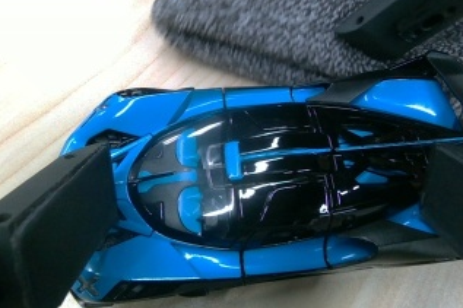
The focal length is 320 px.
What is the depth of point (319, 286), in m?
0.106
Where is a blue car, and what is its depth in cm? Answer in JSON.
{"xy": [269, 174], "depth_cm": 8.5}
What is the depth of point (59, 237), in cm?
6.1
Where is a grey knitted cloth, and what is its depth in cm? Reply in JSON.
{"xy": [249, 13], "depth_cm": 12.3}
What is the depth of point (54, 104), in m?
0.133
